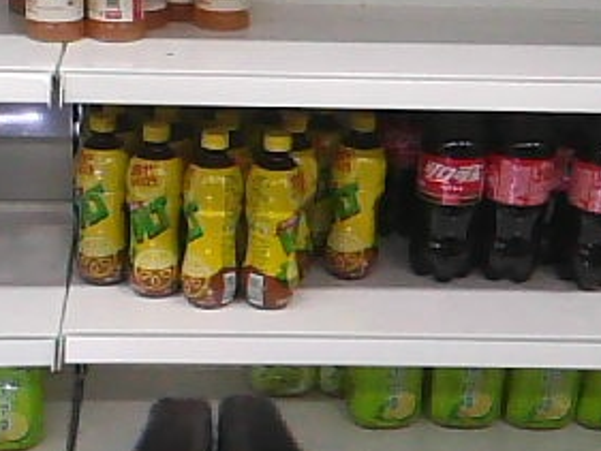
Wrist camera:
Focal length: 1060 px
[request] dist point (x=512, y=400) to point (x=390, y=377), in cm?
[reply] I'd say 18.3 centimeters.
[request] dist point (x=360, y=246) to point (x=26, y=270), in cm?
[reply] I'd say 40.7 centimeters.
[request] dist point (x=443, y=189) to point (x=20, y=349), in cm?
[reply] I'd say 52.1 centimeters.
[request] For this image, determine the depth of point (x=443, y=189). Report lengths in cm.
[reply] Close to 126.5 centimeters.
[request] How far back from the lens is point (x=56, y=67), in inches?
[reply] 40.6 inches.
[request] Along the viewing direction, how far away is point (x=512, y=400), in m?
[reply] Around 1.475 meters.
